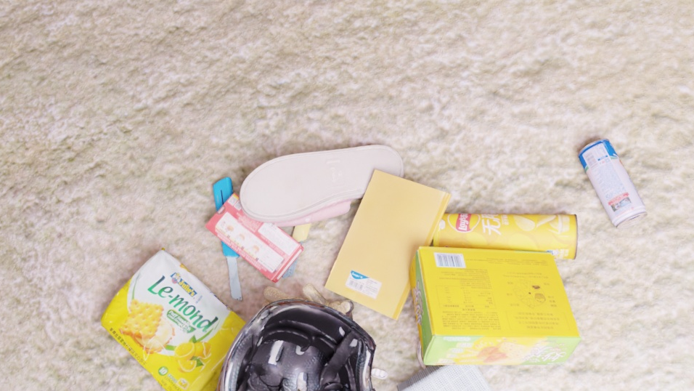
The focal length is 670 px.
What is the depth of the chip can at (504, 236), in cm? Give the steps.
Edges: (433, 235), (577, 237)
True span across the view ≈ 22.0 cm
Span in pixels = √((577 − 433)² + (237 − 235)²) = 144 px
Distance from the camera = focal length × true span ÷ span in pixels = 670 × 22.0 ÷ 144 = 102.4 cm
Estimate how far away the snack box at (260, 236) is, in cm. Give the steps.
Edges: (219, 209), (290, 266)
True span across the view ≈ 14.8 cm
Span in pixels = √((290 − 219)² + (266 − 209)²) = 91 px
Distance from the camera = focal length × true span ÷ span in pixels = 670 × 14.8 ÷ 91 = 109.0 cm
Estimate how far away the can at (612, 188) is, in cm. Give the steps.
Edges: (591, 142), (631, 219)
True span across the view ≈ 13.3 cm
Span in pixels = √((631 − 591)² + (219 − 142)²) = 87 px
Distance from the camera = focal length × true span ÷ span in pixels = 670 × 13.3 ÷ 87 = 102.4 cm
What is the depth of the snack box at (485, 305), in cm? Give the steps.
Edges: (413, 305), (570, 305)
True span across the view ≈ 21.8 cm
Span in pixels = 570 − 413 = 157 px
Distance from the camera = focal length × true span ÷ span in pixels = 670 × 21.8 ÷ 157 = 93.0 cm
